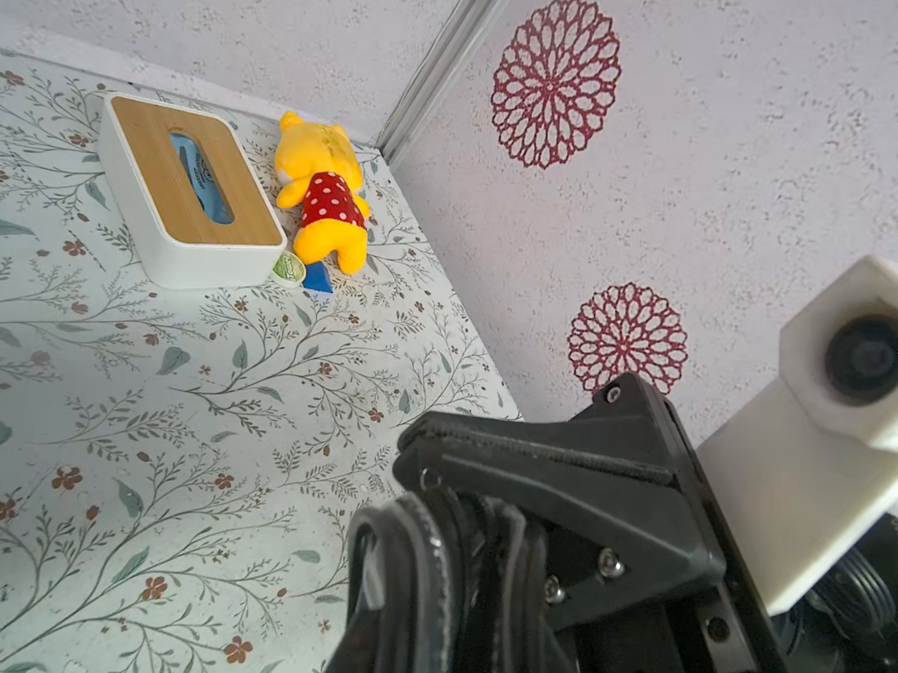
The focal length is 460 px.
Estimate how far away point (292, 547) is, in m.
0.393
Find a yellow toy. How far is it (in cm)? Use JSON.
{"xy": [323, 241], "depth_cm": 55.8}
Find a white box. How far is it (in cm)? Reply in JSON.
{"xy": [188, 267], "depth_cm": 43.0}
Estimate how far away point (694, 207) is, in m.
0.601
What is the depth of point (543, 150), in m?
0.708
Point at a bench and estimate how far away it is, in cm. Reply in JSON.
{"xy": [47, 394], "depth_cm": 33.8}
